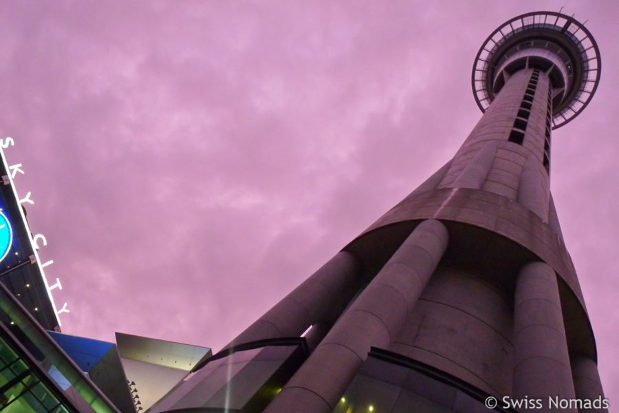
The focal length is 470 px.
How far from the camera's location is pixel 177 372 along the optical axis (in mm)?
52062

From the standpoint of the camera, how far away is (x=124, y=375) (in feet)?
133

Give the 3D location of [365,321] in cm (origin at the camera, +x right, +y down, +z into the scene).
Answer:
(185, 378, 1552)

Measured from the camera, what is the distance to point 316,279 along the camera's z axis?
77.9 ft

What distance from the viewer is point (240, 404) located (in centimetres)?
1369

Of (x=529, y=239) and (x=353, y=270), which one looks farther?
(x=353, y=270)

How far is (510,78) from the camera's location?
5928cm

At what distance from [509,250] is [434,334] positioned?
5680 millimetres

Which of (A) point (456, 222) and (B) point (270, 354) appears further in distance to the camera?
(A) point (456, 222)

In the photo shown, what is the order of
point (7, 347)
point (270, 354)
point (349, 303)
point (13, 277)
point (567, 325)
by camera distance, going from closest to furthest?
point (270, 354), point (7, 347), point (567, 325), point (349, 303), point (13, 277)

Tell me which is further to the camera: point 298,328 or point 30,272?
point 30,272

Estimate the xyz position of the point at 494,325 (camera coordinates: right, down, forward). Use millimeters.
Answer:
(8357, 5369, 21297)

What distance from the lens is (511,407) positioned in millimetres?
13953

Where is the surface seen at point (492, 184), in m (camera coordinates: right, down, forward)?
(11.70, -1.43, 30.16)

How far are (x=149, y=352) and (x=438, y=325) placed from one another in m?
42.0

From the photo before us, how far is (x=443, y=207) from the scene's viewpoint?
2353 centimetres

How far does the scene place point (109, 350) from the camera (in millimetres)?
39969

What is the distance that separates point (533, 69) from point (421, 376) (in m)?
56.3

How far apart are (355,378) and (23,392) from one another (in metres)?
15.6

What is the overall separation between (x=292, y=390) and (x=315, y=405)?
0.78 metres

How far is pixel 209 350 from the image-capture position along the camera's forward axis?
171 ft

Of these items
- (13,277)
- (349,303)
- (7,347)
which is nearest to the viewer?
(7,347)

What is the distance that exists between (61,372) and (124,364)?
2854 cm
